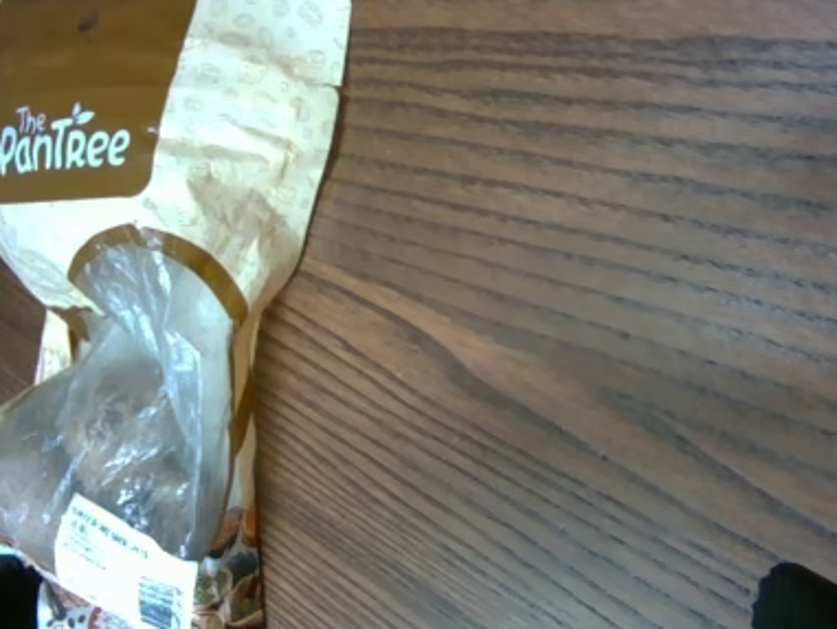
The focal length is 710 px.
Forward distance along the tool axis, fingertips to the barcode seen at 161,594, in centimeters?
8.9 centimeters.
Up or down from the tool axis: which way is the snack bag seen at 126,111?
Up.
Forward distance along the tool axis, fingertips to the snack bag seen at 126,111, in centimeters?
12.6 centimeters.
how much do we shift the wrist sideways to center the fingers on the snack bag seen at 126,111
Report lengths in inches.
Left by 3.1 inches.
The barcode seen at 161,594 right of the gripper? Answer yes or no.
No.
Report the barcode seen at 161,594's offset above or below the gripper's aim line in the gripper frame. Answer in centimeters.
Down by 8.8 centimeters.
